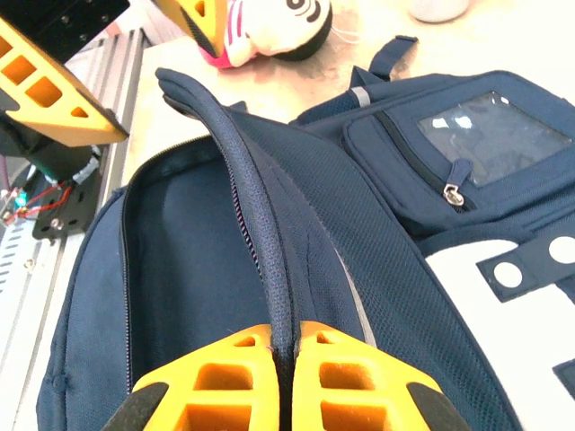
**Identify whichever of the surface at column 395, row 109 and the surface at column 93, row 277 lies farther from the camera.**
surface at column 395, row 109

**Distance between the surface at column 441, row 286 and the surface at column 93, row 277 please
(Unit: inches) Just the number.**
7.2

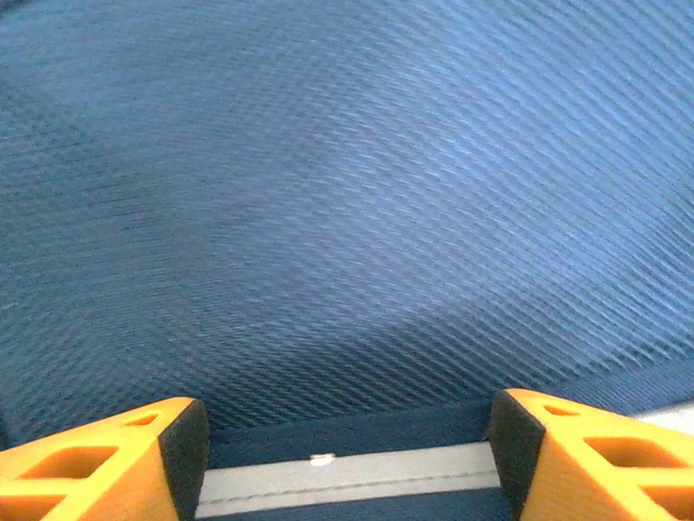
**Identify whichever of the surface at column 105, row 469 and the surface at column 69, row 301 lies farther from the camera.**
surface at column 69, row 301

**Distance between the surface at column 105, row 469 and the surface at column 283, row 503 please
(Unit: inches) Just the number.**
1.7

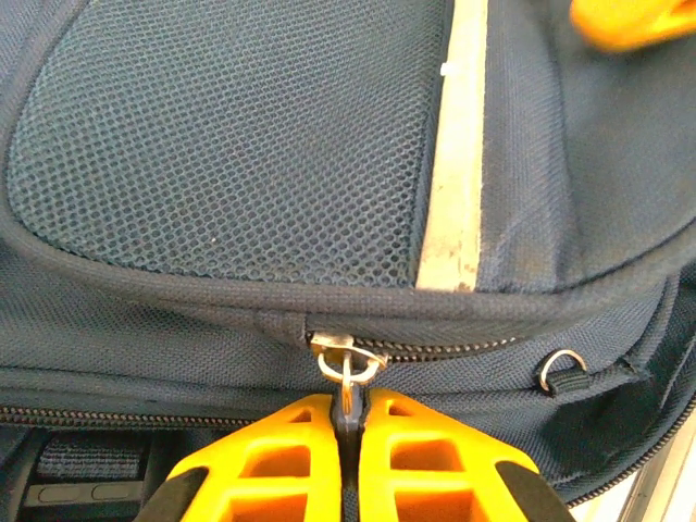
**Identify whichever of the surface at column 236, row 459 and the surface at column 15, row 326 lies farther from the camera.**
surface at column 15, row 326

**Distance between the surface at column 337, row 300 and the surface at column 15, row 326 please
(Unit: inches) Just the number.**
3.0

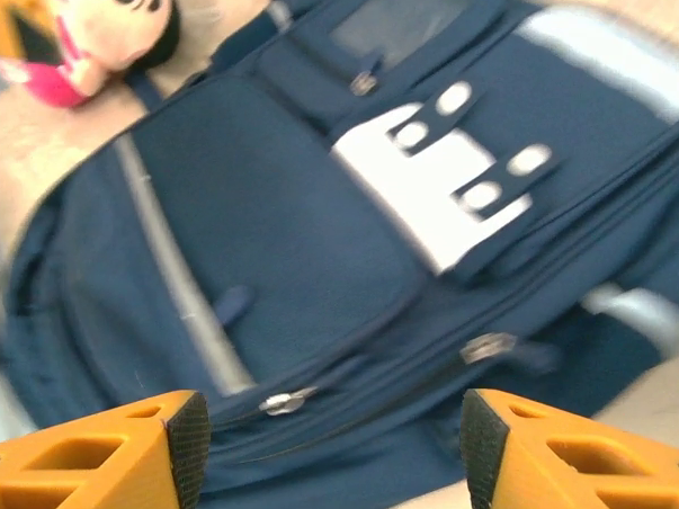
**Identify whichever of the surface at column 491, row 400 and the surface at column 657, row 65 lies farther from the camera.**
surface at column 657, row 65

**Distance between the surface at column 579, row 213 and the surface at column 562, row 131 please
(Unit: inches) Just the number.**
2.1

